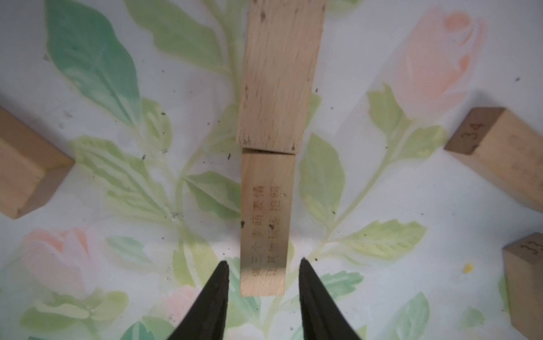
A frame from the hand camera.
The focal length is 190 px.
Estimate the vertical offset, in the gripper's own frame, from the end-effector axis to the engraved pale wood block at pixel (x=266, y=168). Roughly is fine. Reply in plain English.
Move 5 cm up.

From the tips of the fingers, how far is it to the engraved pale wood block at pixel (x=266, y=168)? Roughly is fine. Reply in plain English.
5 cm.

